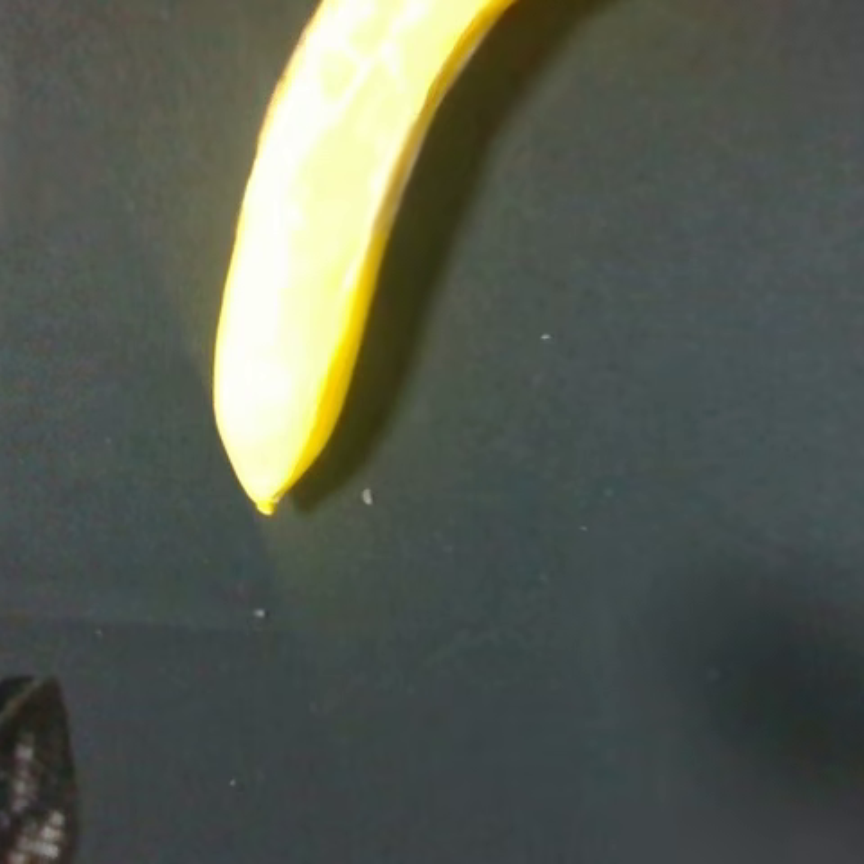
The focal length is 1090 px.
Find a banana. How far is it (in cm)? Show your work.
Pixel: (371, 71)
Opposite edges: (245, 196), (381, 254)
Span in the image = √((381 - 245)² + (254 - 196)²) = 148 px
Physical span ≈ 3.3 cm
Depth = focal length × physical span / span in the image = 1090 × 3.3 / 148 = 24.3 cm
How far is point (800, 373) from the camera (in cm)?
27.2
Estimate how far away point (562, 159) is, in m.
0.27
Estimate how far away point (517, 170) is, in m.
0.27
